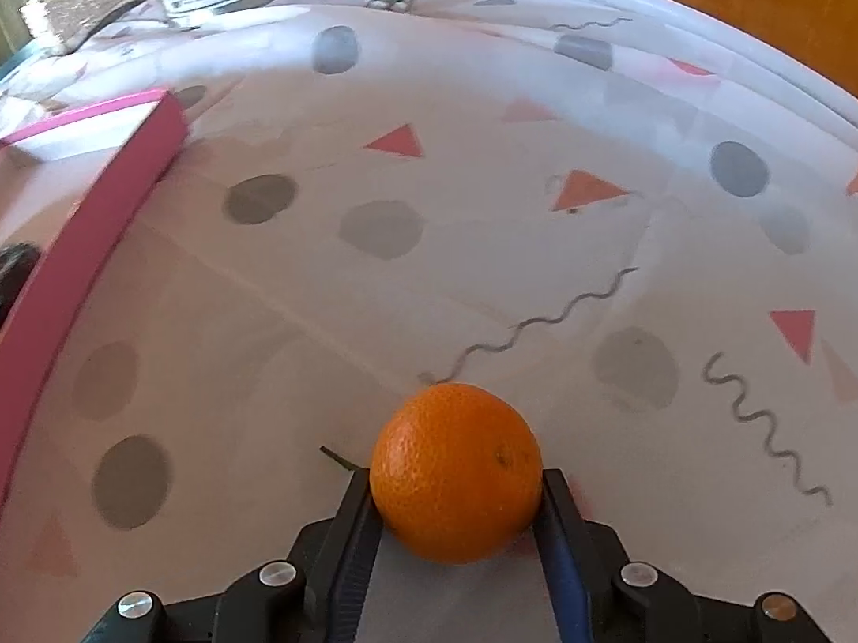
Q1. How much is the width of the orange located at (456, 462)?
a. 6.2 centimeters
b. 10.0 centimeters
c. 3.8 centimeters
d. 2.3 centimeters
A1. c

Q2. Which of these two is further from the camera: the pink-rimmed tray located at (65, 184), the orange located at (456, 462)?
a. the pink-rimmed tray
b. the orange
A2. a

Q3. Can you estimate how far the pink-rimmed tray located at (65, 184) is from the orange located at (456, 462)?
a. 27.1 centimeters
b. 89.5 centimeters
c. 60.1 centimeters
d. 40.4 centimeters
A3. a

